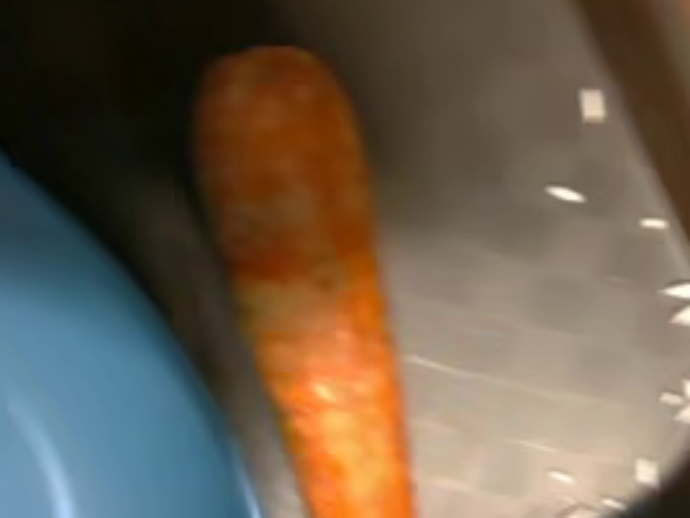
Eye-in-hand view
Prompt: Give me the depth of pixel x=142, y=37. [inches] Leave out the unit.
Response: 6.1

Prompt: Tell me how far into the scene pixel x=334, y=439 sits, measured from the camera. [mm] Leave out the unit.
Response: 145

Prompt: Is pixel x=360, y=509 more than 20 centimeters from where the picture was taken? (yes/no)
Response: no

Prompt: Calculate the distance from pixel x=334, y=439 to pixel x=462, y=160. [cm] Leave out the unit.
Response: 5.7

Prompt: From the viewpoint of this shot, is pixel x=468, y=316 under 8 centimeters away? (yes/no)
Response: no

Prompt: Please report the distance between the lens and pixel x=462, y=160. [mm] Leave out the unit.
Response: 159

